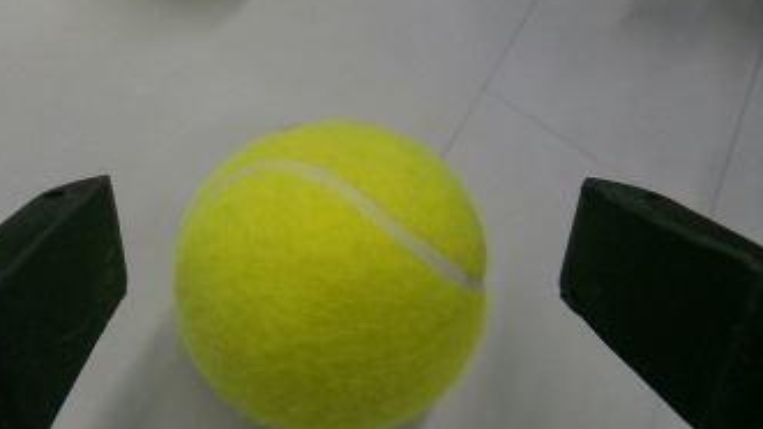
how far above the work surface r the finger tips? 1.5 inches
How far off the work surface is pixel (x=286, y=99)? 0.0 inches
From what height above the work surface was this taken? 5.3 inches
